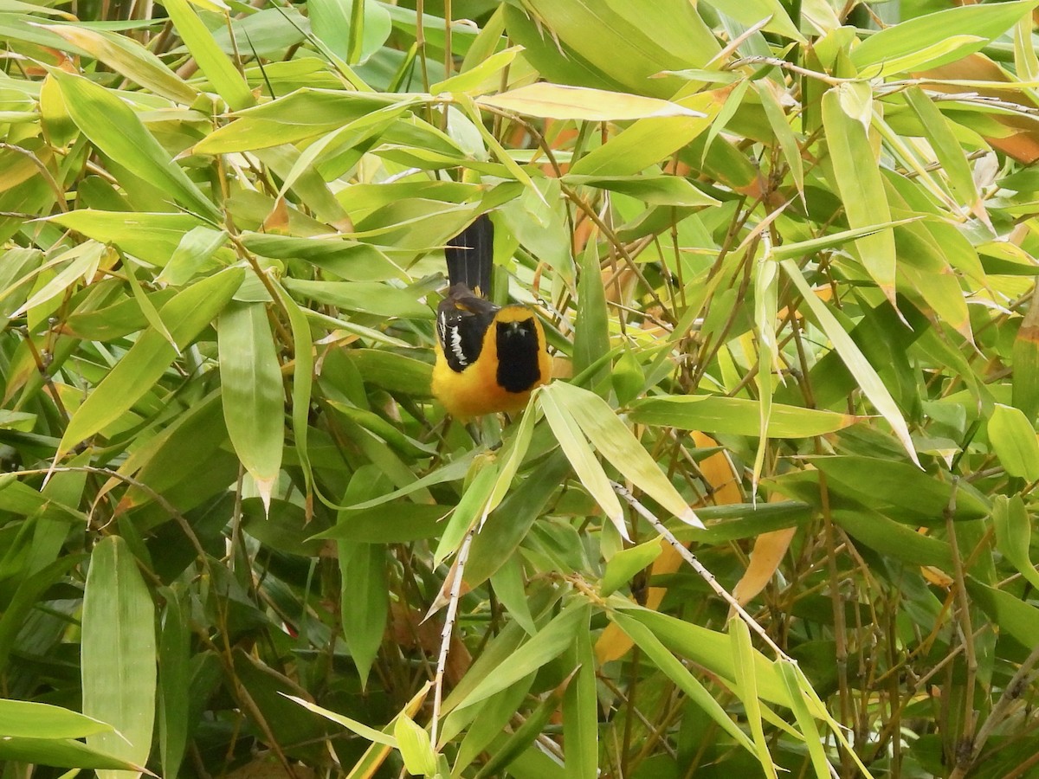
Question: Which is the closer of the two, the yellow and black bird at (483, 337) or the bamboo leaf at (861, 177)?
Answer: bamboo leaf

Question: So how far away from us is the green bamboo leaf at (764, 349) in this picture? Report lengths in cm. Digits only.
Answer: 59.8

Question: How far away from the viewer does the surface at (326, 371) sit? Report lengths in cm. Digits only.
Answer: 72.4

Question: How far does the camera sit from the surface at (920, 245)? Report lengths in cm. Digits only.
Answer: 67.4

